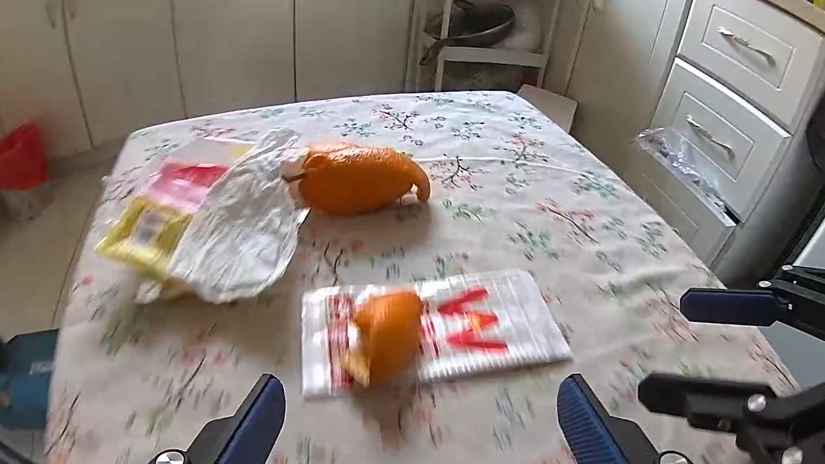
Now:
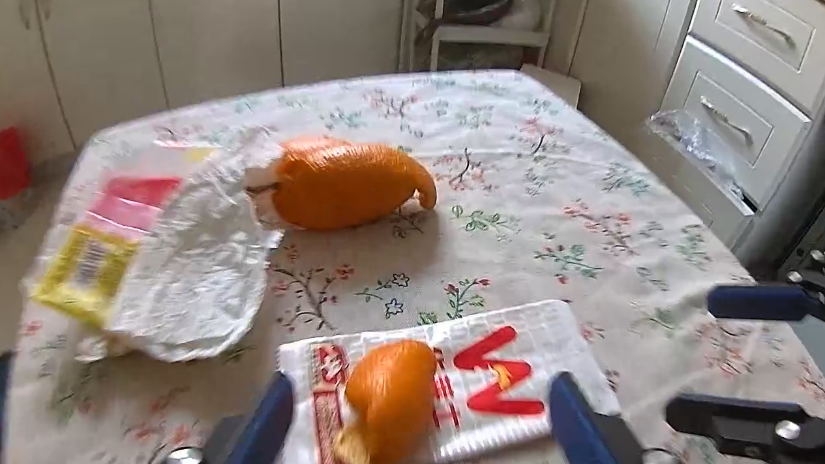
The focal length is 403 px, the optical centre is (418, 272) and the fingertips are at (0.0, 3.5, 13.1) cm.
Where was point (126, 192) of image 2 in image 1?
[178, 175]
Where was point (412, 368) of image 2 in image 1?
[403, 311]
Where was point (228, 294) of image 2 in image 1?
[265, 252]
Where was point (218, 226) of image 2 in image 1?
[257, 202]
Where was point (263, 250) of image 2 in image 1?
[295, 221]
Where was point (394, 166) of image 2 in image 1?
[398, 165]
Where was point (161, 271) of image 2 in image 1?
[210, 235]
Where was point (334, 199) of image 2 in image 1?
[348, 189]
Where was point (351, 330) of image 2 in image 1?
[359, 284]
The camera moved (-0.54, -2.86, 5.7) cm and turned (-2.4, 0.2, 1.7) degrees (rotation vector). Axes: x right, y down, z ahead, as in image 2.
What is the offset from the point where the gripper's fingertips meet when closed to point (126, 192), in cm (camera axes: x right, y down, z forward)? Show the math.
Match in image 1: (178, 175)
Lens distortion: too large to triangulate
Depth ≈ 18.2 cm
Right of the camera ≈ -16.7 cm
Down from the camera ≈ -4.6 cm
From the fingertips = (right, down, depth) − fingertips = (-16.7, -4.6, 18.2) − (0.0, 3.5, 13.1) = (-16.7, -8.1, 5.1) cm
Between the fingers? no
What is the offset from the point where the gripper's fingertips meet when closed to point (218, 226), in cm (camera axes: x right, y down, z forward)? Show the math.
Match in image 1: (257, 202)
Lens distortion: large, but it mostly cancels out here
With the camera's turn undone = (257, 202) rotated by (2.4, -0.2, -1.7) degrees = (252, 189)
Shift in y = 189 − 226 = -37 px
Pixels from centre = 189 − 272 = -83 px
Depth = (focal length × move down − pixels from centre × move ahead) ÷ shift = (403 × (-2.86) − (-83) × 5.7) ÷ (-37) = (-1152.58 − (-473.1)) ÷ (-37) = -679.48 ÷ (-37) = 18.4 cm
Right of the camera ≈ -10.2 cm
Down from the camera ≈ -2.3 cm
From the fingertips = (right, down, depth) − fingertips = (-10.2, -2.3, 18.4) − (0.0, 3.5, 13.1) = (-10.2, -5.8, 5.3) cm
Between the fingers? no
